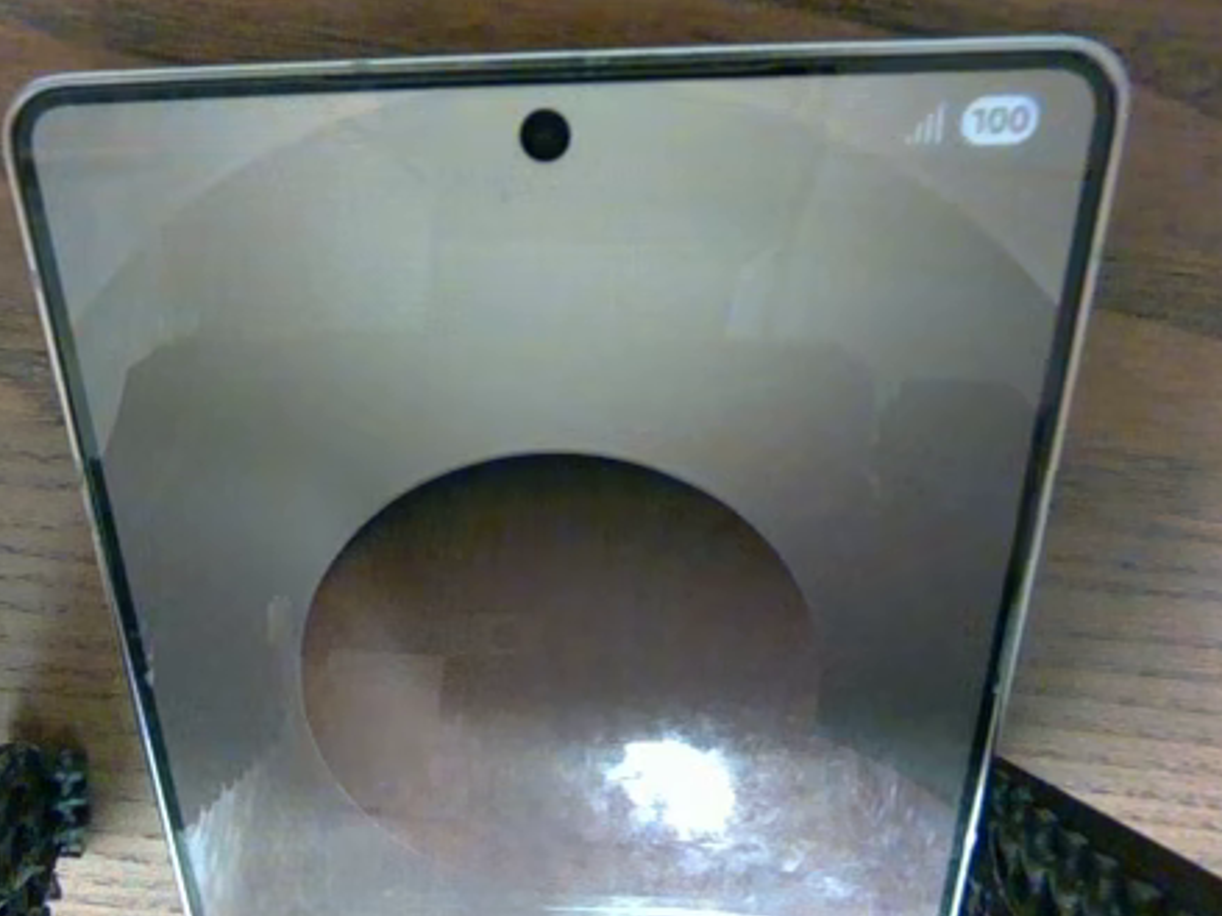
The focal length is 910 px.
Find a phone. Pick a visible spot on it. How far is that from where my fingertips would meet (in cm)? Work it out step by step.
Where the fingertips would meet: at (510, 802), depth ≈ 9.5 cm
Phone: at (563, 343), depth ≈ 6.9 cm
Forward = object depth − fingertip depth = 6.9 − 9.5 = -2.6 cm
Right of the fingertips ≈ 0.4 cm
Down from the fingertips ≈ -4.4 cm
Straight-line distance = √(forward² + right² + down²) = √((-2.6)² + 0.4² + (-4.4)²) = 5.1 cm
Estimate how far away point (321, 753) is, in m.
0.09
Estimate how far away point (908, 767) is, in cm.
8.5
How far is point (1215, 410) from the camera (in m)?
0.08
